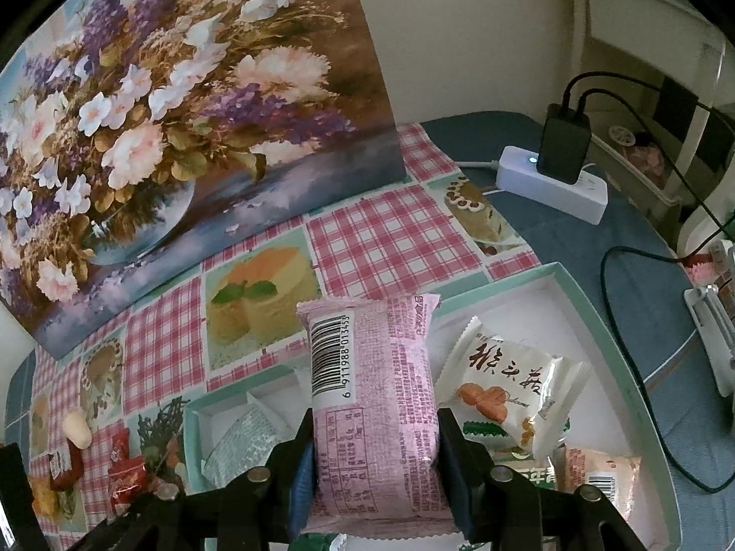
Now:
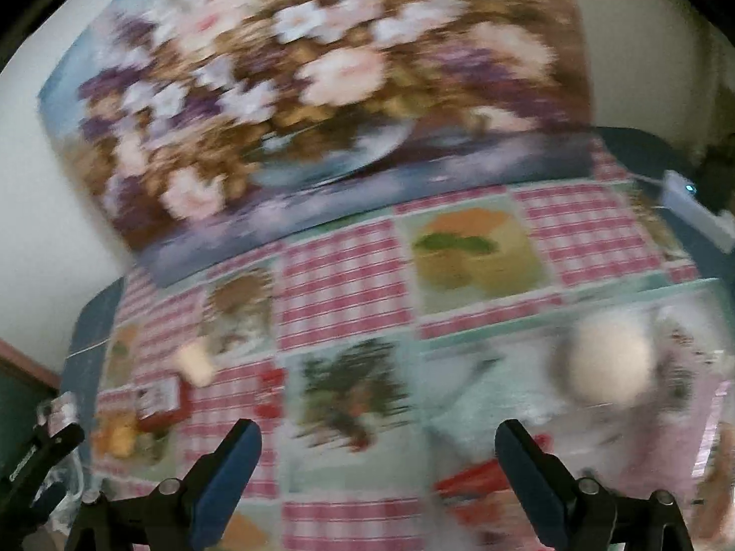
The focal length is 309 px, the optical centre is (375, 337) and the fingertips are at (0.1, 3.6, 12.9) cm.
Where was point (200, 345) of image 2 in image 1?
[79, 414]
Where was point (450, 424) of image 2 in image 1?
[215, 475]
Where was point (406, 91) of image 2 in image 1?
[184, 154]
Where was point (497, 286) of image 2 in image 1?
[271, 331]
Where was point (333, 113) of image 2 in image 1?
[132, 192]
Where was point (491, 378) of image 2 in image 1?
[239, 432]
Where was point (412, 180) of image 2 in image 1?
[211, 234]
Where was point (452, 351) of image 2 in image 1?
[223, 405]
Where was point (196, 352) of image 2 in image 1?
[75, 420]
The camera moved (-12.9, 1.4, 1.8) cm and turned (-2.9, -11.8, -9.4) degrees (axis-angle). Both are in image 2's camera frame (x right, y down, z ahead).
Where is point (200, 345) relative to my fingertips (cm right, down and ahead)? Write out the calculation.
In image 1: (79, 414)
Lens distortion: too large to triangulate
Estimated depth ≈ 27.0 cm
Right of the camera ≈ -17.3 cm
Down from the camera ≈ 0.8 cm
From the fingertips = (right, down, depth) - fingertips = (-17.3, 0.8, 27.0) - (0.1, 3.6, 12.9) = (-17.4, -2.8, 14.1) cm
Would closing now pinch that exact spot? no
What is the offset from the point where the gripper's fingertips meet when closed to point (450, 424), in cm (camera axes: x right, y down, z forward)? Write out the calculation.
In image 1: (215, 475)
Lens distortion: too large to triangulate
Estimated depth ≈ 17.7 cm
Right of the camera ≈ 4.5 cm
Down from the camera ≈ 5.3 cm
From the fingertips = (right, down, depth) - fingertips = (4.5, 5.3, 17.7) - (0.1, 3.6, 12.9) = (4.4, 1.7, 4.8) cm
Would closing now pinch that exact spot? no
